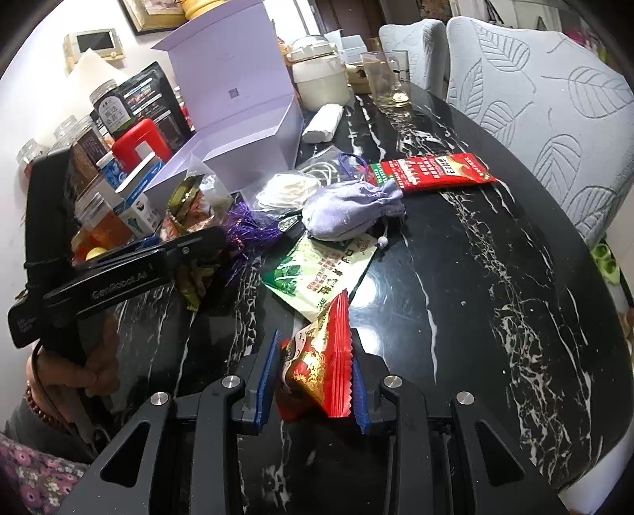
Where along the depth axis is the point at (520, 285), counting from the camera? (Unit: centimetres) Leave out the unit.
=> 12.2
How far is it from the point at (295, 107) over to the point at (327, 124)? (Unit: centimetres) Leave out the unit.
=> 7.4
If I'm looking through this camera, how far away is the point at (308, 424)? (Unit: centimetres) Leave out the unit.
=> 11.7
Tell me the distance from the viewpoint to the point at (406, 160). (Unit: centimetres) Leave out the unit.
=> 21.9
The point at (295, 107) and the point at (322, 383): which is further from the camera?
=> point at (295, 107)
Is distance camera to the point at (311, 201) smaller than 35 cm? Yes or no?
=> Yes.
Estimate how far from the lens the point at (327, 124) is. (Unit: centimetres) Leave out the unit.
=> 31.3
